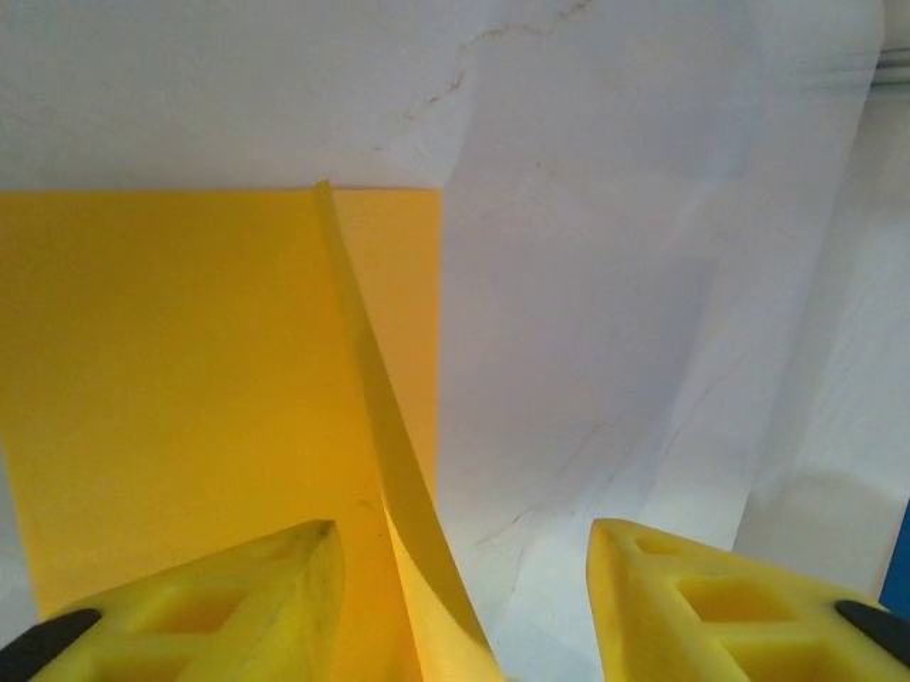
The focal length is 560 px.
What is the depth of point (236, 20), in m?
0.10
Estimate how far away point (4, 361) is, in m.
0.09
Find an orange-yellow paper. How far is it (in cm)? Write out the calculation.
Pixel: (185, 412)
Endpoints: (10, 477), (366, 405)
Size in pixels = √((366 - 10)² + (477 - 405)²) = 363 px
True size ≈ 7.2 cm
Depth = focal length · true size / size in pixels = 560 · 7.2 / 363 = 11.1 cm
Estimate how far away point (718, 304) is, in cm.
35.0
